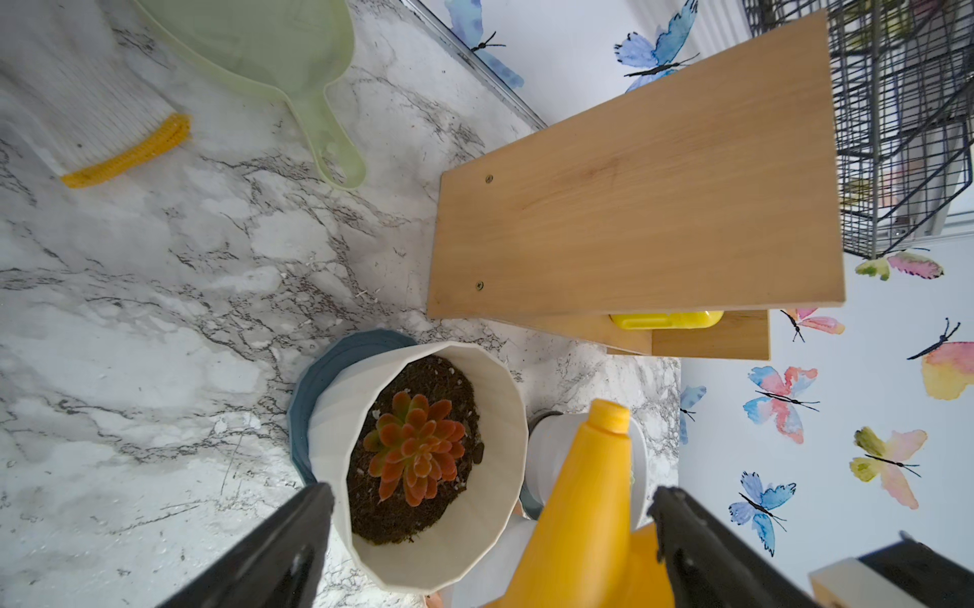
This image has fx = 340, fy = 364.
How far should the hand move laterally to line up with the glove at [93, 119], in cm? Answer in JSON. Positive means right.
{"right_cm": -22.7}

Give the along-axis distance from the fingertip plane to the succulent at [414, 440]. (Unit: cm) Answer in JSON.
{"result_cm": 9.5}

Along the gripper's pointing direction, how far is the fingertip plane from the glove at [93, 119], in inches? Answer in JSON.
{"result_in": 6.2}

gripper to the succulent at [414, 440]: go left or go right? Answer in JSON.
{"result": "left"}

